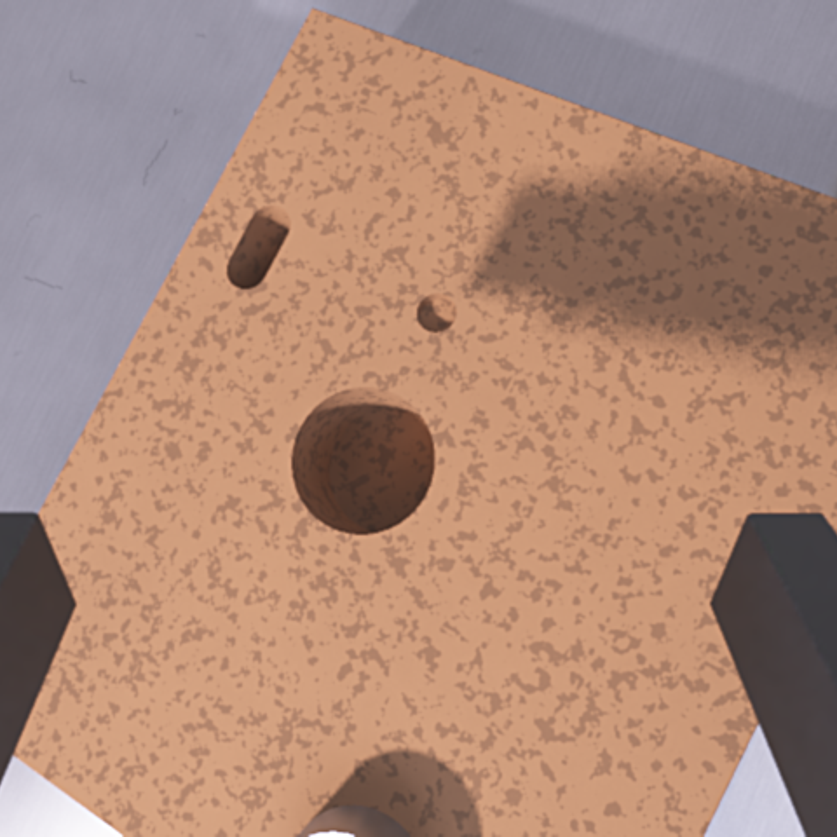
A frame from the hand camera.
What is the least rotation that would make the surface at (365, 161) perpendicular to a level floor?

Approximately 90 degrees.

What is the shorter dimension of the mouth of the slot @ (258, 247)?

Approximately 0.011 meters.

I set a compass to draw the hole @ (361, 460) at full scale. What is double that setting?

Approximately 0.034 meters.

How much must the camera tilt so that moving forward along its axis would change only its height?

Approximately 13 degrees.

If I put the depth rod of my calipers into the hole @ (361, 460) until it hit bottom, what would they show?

Approximately 0.030 meters.

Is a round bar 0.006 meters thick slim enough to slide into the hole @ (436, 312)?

Yes.

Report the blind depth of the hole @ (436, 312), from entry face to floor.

Approximately 0.004 meters.

